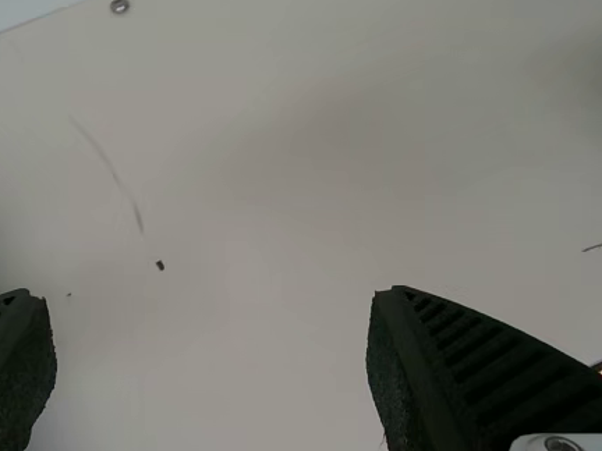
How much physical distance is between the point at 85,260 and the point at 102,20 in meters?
0.186

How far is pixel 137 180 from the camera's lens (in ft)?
1.125

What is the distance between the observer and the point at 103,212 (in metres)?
0.334

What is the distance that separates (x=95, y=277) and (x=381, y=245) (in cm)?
17.2

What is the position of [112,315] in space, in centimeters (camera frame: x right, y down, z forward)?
(-11.1, 5.3, 30.9)

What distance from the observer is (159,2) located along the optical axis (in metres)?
0.398

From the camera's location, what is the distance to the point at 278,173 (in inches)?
13.61

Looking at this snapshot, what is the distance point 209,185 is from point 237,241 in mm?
42

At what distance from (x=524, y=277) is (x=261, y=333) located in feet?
0.504

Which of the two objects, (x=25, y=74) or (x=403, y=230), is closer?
(x=403, y=230)

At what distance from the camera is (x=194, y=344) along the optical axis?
0.996ft

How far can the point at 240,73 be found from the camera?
37.5cm

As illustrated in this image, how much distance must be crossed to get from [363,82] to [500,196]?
4.54 inches

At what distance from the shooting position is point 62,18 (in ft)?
1.284

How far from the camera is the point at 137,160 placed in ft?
1.142

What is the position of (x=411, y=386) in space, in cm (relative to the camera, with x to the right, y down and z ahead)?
(1.8, 2.7, 9.1)

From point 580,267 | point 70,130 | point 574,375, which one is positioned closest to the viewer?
point 574,375

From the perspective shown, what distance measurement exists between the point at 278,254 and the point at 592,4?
0.279 metres

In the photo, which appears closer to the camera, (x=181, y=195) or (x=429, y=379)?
(x=429, y=379)

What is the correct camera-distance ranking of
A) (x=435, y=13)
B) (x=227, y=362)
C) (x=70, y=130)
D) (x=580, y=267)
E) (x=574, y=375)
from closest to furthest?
(x=574, y=375) < (x=227, y=362) < (x=580, y=267) < (x=70, y=130) < (x=435, y=13)

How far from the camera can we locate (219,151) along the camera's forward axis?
1.153ft

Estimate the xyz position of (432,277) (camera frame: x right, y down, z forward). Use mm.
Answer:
(75, 30, 321)

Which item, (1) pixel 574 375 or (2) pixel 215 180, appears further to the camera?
(2) pixel 215 180
